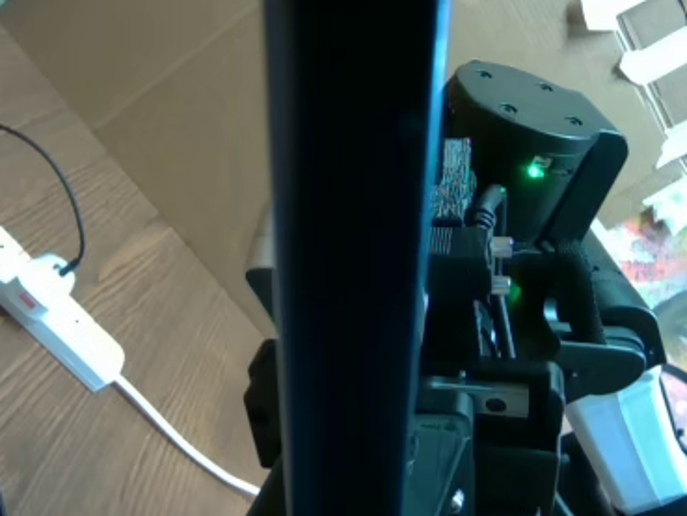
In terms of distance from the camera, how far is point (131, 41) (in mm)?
907

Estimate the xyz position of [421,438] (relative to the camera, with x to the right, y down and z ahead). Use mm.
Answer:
(22, 51, 168)

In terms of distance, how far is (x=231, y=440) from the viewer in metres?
0.821

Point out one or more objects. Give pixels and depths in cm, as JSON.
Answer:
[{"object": "socket", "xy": [34, 295], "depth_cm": 58.8}]

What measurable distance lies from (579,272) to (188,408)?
0.633 meters

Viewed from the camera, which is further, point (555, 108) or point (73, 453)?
point (73, 453)

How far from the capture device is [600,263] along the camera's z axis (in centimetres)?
28.2

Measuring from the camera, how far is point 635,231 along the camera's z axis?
1004 mm

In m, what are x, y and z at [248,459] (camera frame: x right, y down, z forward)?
(-0.131, 0.278, 0.833)

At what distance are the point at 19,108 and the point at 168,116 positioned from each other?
0.685 feet

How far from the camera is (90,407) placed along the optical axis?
2.106 feet

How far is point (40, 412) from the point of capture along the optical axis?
0.582 meters

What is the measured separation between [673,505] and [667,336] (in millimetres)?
786

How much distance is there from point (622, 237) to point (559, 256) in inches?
33.00

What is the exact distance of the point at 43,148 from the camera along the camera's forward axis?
818 mm

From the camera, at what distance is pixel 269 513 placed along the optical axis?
71mm

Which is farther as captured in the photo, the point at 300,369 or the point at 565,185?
the point at 565,185

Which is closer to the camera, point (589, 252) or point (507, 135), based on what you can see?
point (507, 135)
